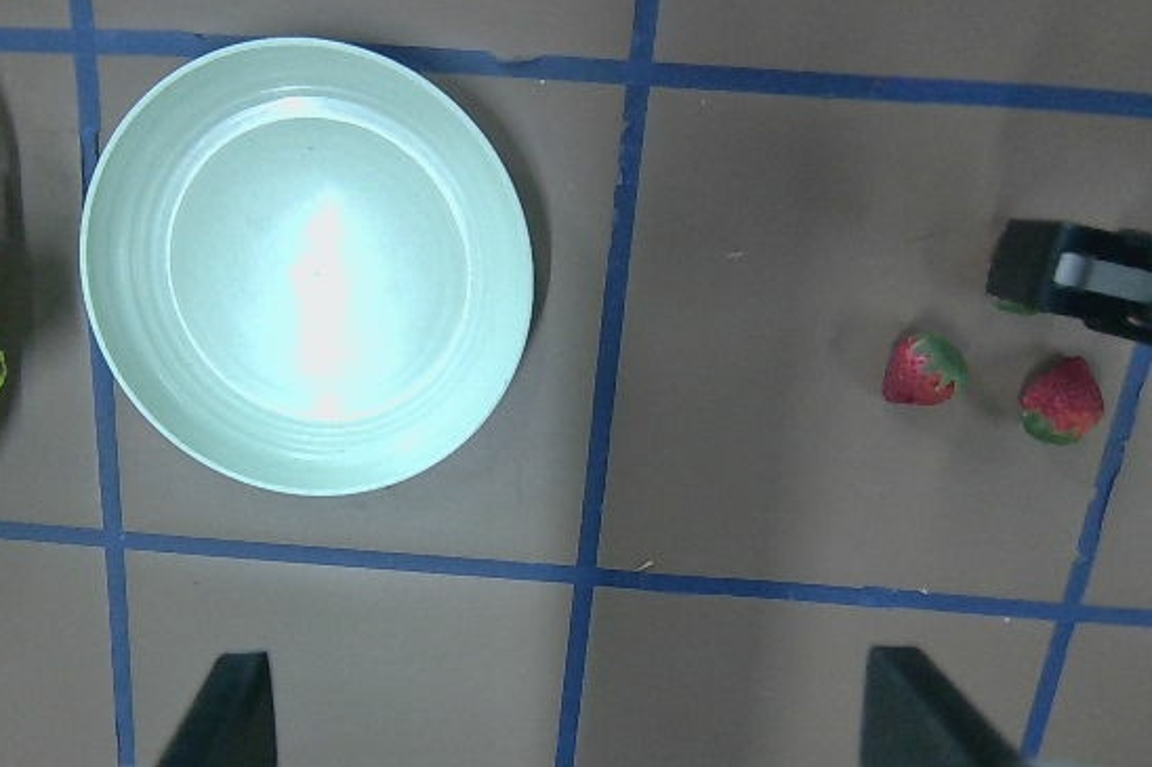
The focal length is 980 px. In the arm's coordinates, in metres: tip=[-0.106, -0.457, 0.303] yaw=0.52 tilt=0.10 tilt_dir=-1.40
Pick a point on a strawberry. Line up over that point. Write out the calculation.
Strawberry: at (926, 370)
Spot straight below the gripper: (557, 319)
Gap right in the image ~ 0.155 m
Gap up in the image ~ -0.019 m
Image right, in the arm's axes = (cos(yaw), sin(yaw)) = (cos(0.52), sin(0.52)) = (0.868, 0.497)
Image up, in the arm's axes = (-sin(yaw), cos(yaw)) = (-0.497, 0.868)
Move = gap right * image right + gap up * image up = 0.155 * (0.868, 0.497) + (-0.019) * (-0.497, 0.868) = (0.144, 0.061) m
New position = tip + move = (-0.106, -0.457) + (0.144, 0.061) = (0.038, -0.396) m
Distance to move = sqrt(0.144**2 + 0.061**2) = 0.156 m
Lined up to begin with (within 0.02 m)? 0.156 >= 0.02, so no
